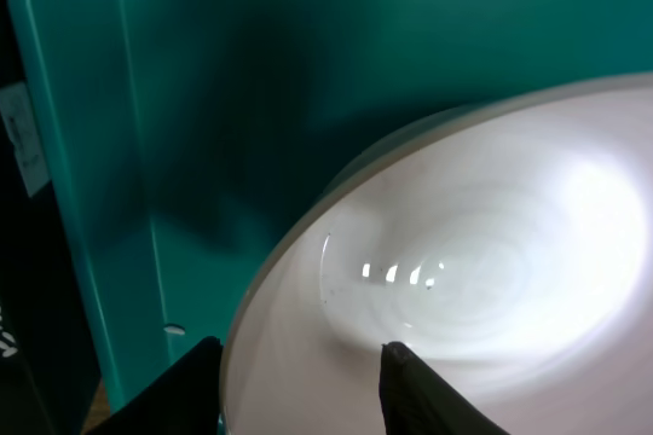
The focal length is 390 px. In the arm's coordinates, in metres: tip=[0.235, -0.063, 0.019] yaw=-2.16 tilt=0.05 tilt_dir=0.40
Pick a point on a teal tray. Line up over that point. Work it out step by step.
Teal tray: pixel (213, 100)
Going straight down, the gripper lands at: (303, 315)
Gap right in the picture ≈ -0.024 m
Gap up in the picture ≈ 0.056 m
Picture right, in the arm's axes = (cos(yaw), sin(yaw)) = (cos(-2.16), sin(-2.16)) = (-0.556, -0.831)
Picture up, in the arm's axes = (-sin(yaw), cos(yaw)) = (0.831, -0.556)
Move = gap right × picture right + gap up × picture up = -0.024 × (-0.556, -0.831) + 0.056 × (0.831, -0.556) = (0.060, -0.011) m
New position = tip + move = (0.235, -0.063) + (0.060, -0.011) = (0.295, -0.074) m
Length of the move = √(0.060² + (-0.011)²) = 0.061 m
Lined up already (within 0.02 m)? 0.061 ≥ 0.02, so no
